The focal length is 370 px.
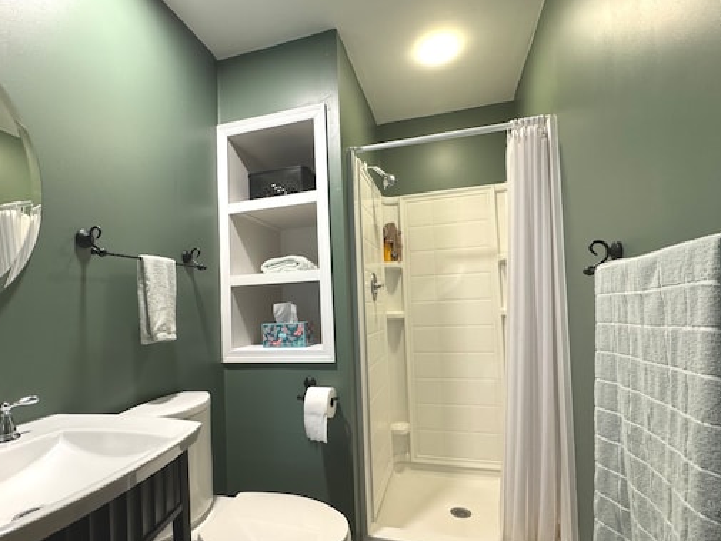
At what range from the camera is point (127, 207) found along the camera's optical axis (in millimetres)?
1304

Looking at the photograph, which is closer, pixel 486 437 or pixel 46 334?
pixel 46 334

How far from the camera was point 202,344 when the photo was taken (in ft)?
5.31

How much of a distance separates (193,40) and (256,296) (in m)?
1.27

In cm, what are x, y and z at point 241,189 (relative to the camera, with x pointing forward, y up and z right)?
(194, 42, -63)

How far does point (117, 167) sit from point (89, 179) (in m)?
0.13

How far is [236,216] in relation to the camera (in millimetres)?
1838

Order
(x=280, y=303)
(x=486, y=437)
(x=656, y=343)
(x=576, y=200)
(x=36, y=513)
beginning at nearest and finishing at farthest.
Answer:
(x=36, y=513), (x=656, y=343), (x=576, y=200), (x=280, y=303), (x=486, y=437)

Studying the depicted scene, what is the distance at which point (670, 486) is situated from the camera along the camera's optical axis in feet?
2.21

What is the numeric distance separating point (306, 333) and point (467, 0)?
166cm

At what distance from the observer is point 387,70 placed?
2.20m

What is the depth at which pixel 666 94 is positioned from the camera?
0.87 metres

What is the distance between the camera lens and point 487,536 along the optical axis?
1.79 meters

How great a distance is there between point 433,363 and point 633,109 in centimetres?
195

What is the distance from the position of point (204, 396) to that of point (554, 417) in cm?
145

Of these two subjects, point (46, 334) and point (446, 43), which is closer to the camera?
point (46, 334)

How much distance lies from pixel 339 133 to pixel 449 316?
1.48 metres

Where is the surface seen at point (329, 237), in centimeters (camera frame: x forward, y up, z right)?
(170, 14, -15)

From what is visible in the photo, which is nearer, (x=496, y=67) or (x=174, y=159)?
(x=174, y=159)

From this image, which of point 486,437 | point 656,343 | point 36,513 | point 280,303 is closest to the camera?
point 36,513

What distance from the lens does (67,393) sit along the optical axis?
3.35 ft

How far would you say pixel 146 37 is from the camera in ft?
4.89

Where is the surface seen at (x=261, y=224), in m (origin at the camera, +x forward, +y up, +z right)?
(2.06, 0.25, -0.56)
